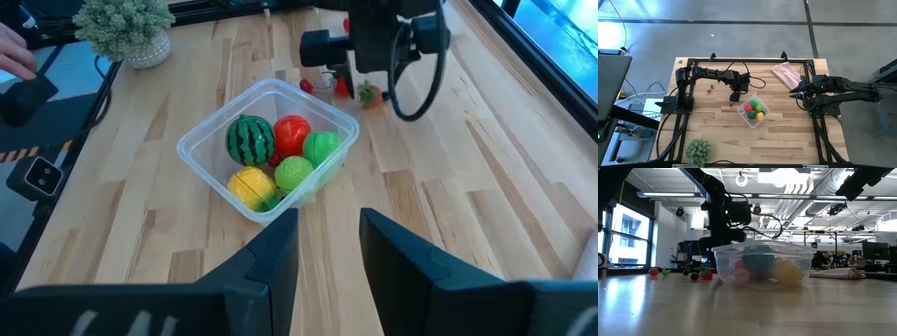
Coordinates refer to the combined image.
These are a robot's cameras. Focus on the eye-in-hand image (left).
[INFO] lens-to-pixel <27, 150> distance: 501 millimetres.
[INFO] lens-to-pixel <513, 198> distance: 362 millimetres.
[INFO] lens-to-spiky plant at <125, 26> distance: 531 millimetres.
